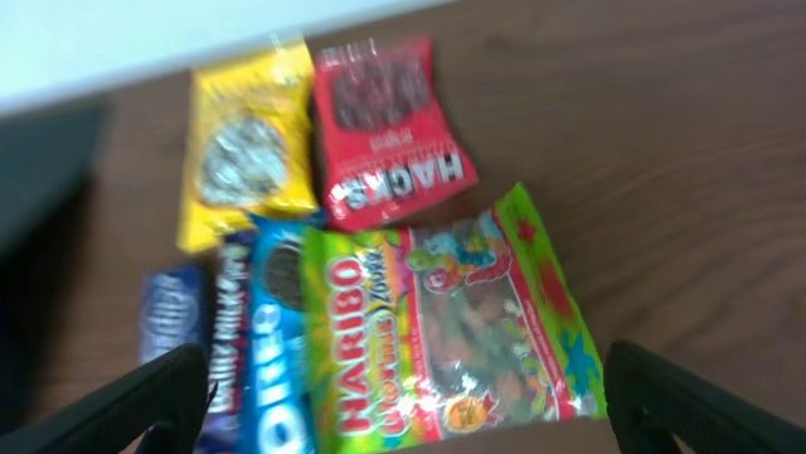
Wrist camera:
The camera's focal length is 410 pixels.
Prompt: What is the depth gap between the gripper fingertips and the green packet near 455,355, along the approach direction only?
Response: Approximately 0.116 metres

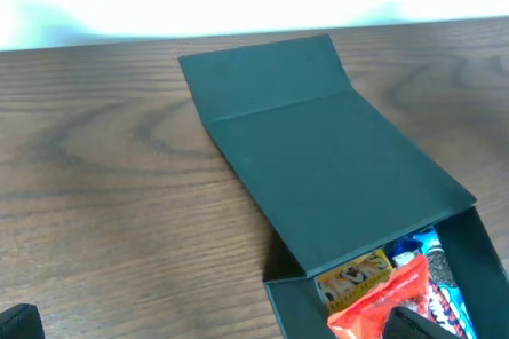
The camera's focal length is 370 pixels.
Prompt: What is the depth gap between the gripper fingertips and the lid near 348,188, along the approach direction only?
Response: Approximately 0.234 metres

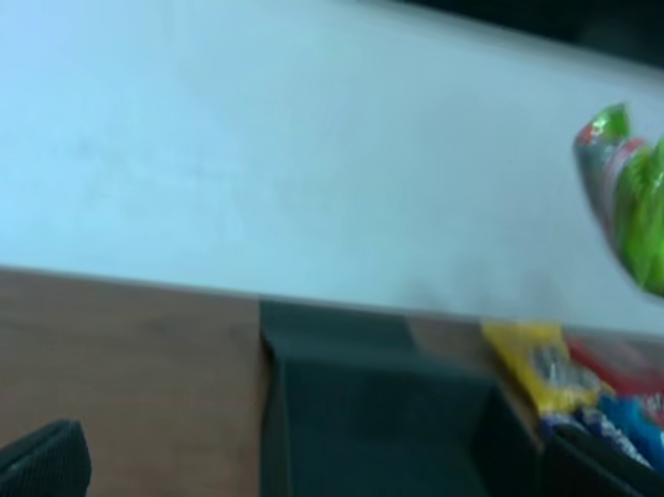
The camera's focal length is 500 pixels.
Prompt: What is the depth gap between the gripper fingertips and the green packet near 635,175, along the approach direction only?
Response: Approximately 0.242 metres

